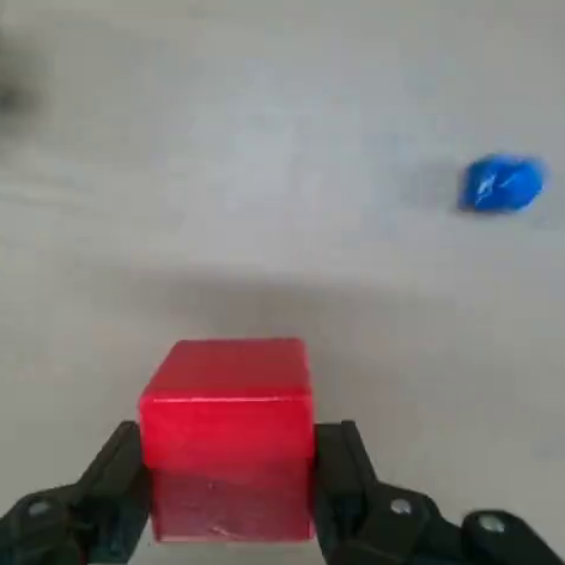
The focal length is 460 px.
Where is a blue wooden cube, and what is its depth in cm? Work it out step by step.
Location: (502, 184)
Endpoints: (499, 212), (503, 154)
Span in pixels = √((503 - 499)² + (212 - 154)²) = 58 px
Physical span ≈ 3.7 cm
Distance = focal length · physical span / span in pixels = 460 · 3.7 / 58 = 29.3 cm
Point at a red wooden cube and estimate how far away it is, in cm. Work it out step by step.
Location: (226, 419)
Endpoints: (140, 440), (314, 440)
Span in pixels = 314 - 140 = 174 px
Physical span ≈ 4.5 cm
Distance = focal length · physical span / span in pixels = 460 · 4.5 / 174 = 11.9 cm
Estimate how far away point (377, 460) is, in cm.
35.6
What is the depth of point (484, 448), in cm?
35.5
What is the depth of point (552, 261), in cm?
33.3
